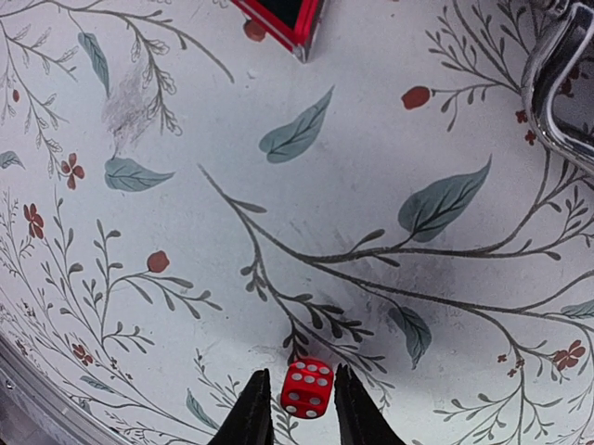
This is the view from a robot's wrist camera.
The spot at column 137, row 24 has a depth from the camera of 8.5 centimetres.
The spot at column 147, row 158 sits 9.7 centimetres from the camera.
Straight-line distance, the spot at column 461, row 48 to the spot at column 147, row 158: 10.2 centimetres.
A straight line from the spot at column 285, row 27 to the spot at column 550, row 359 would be 14.6 centimetres long.
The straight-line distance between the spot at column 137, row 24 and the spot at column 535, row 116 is 12.4 centimetres.
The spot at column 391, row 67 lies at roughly 7.6 centimetres from the camera.
